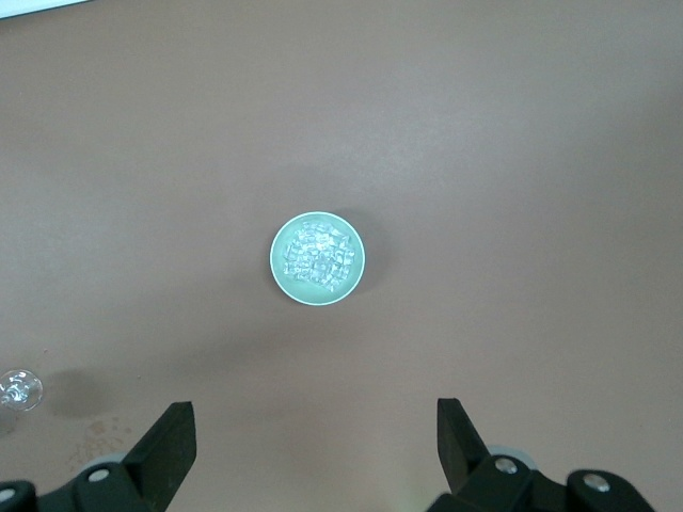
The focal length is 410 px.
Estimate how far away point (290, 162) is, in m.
0.619
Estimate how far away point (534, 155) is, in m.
0.622
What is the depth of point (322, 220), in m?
0.600
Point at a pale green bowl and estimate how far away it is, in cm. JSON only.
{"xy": [310, 293], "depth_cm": 61.2}
